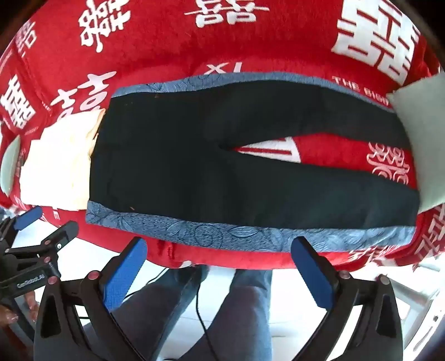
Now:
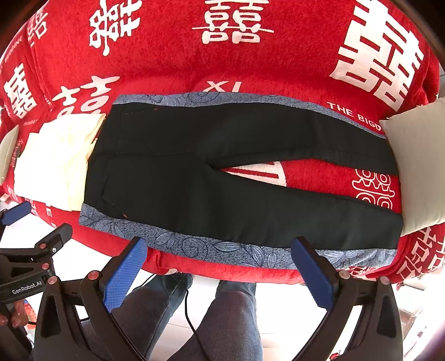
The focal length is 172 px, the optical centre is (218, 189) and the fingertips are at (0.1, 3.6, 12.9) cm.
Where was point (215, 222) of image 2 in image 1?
[228, 206]
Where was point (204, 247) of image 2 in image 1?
[219, 234]
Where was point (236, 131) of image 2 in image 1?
[243, 109]
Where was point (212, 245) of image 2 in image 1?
[227, 232]
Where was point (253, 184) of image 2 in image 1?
[266, 163]
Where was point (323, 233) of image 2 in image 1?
[341, 212]
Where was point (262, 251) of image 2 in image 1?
[281, 234]
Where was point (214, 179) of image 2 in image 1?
[225, 161]
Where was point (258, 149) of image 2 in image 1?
[267, 126]
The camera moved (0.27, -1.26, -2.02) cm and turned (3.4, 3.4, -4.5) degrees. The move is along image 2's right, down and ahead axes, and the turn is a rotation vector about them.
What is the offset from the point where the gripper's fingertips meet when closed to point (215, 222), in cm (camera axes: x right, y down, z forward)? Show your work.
Match in image 1: (228, 206)
Lens distortion: small
With the camera's turn undone = (228, 206) rotated by (-3.4, -3.4, 4.5) degrees = (216, 217)
Shift in y = 217 − 222 = -5 px, too small to triangulate
Estimated depth ≈ 28.9 cm
Right of the camera = (x − centre x) × depth ÷ focal length = (215 − 218) × 28.9 ÷ 172 = -0.5 cm
Down from the camera = (y − centre y) × depth ÷ focal length = (222 − 189) × 28.9 ÷ 172 = 5.5 cm
From the fingertips = (right, down, depth) − fingertips = (-0.5, 5.5, 28.9) − (0.1, 3.6, 12.9) = (-0.6, 1.9, 16.0) cm
Between the fingers? no
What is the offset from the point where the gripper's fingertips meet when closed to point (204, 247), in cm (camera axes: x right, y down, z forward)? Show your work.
Match in image 1: (219, 234)
Lens distortion: small
With the camera's turn undone = (219, 234) rotated by (-3.4, -3.4, 4.5) degrees = (205, 245)
Shift in y = 245 − 247 = -2 px, too small to triangulate
Estimated depth ≈ 29.6 cm
Right of the camera ≈ -2.6 cm
Down from the camera ≈ 10.3 cm
From the fingertips = (right, down, depth) − fingertips = (-2.6, 10.3, 29.6) − (0.1, 3.6, 12.9) = (-2.7, 6.7, 16.7) cm
Between the fingers? no
